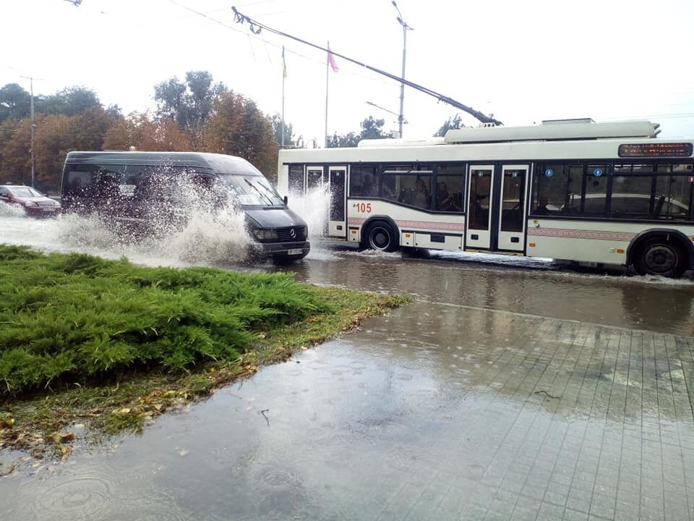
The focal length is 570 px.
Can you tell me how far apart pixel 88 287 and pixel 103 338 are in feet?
5.67

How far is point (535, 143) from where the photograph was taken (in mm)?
13758

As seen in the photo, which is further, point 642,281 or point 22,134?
point 22,134

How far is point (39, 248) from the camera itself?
14.9 metres

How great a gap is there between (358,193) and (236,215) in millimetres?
4412

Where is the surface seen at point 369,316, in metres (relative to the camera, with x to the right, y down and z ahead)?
(0.30, 0.75, 7.66)

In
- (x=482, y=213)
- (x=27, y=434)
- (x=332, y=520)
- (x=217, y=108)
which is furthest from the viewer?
(x=217, y=108)

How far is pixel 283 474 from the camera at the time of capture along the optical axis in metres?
3.52

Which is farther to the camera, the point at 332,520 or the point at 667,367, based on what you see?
the point at 667,367

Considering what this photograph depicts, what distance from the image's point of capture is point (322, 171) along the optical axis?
56.4 ft

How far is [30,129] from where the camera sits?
2076 inches

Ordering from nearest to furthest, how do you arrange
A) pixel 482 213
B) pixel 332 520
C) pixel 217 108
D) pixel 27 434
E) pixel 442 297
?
pixel 332 520, pixel 27 434, pixel 442 297, pixel 482 213, pixel 217 108

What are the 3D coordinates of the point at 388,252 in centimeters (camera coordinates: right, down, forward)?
(118, -24, 1616)

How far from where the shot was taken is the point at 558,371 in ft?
18.2

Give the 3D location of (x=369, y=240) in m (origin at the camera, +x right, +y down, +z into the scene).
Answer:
(0.64, -0.57, 16.47)

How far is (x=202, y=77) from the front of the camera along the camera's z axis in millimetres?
74812

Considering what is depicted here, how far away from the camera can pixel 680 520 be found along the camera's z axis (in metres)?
3.12

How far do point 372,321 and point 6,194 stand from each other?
2767 cm

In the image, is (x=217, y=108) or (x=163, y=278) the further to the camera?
(x=217, y=108)

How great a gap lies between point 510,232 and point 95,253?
10.3 metres

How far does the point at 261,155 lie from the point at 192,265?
89.5 feet

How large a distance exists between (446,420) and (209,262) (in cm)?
990

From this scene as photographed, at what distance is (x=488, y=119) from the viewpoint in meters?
19.1
